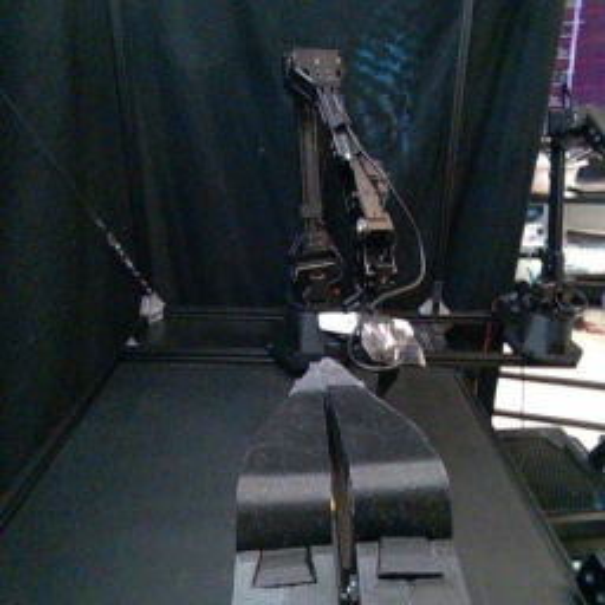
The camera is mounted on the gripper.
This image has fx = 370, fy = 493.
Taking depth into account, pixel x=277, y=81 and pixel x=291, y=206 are 251 millimeters apart.
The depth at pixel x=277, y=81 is 981 millimeters.
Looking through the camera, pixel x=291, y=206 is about 1059 millimeters away.
